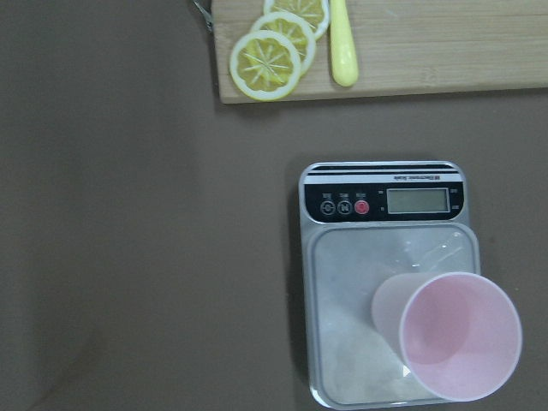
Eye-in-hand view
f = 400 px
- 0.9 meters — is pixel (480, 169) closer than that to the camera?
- yes
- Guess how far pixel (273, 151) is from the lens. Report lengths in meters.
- Depth: 0.356 meters.
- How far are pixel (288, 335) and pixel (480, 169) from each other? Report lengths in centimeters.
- It comes to 23.4 centimeters.
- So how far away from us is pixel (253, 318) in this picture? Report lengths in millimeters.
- Roughly 348 millimeters.
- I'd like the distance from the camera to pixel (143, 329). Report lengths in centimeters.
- Approximately 34.0 centimeters.
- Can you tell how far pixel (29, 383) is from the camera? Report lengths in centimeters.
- The camera is 33.2 centimeters from pixel (29, 383).
